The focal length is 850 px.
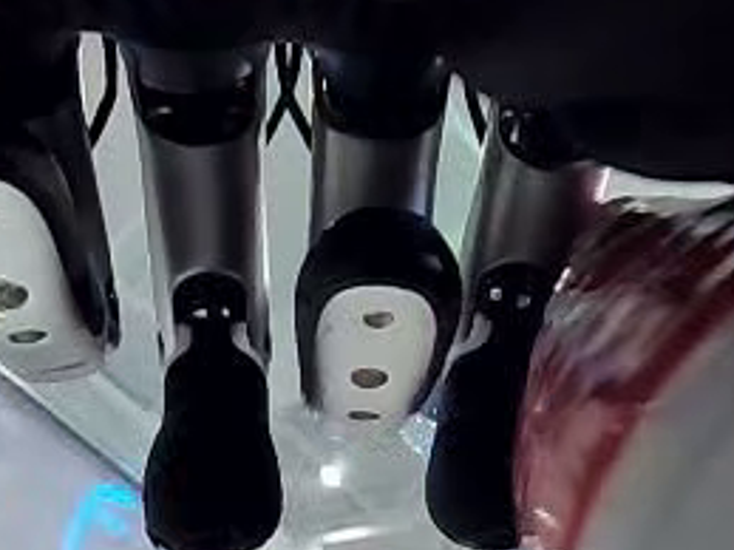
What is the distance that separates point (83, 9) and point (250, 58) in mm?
27

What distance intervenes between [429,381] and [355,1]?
5.7 cm

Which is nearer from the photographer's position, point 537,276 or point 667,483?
point 667,483

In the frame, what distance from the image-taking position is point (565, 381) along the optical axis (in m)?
0.07

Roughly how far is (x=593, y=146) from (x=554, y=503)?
1.11 inches

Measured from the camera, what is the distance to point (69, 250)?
107mm

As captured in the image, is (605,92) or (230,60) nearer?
(605,92)

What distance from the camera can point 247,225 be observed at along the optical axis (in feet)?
0.42

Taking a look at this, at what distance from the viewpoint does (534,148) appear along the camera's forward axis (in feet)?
0.36

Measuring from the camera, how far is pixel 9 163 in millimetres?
94

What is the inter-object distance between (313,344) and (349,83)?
34 millimetres

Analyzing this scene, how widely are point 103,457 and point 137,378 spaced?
0.05 m

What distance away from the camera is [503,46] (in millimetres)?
64

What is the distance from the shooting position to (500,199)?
117 mm

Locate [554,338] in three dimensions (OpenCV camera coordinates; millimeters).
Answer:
(19, 7, 86)

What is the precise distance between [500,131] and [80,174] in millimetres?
52

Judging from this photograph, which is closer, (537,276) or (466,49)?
(466,49)

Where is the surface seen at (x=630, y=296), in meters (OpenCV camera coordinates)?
(0.022, 0.002, 0.071)

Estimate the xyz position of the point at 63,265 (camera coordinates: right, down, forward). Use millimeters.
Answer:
(-37, -1, 109)

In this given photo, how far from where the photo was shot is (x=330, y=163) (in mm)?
116

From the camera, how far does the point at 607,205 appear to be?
0.11m
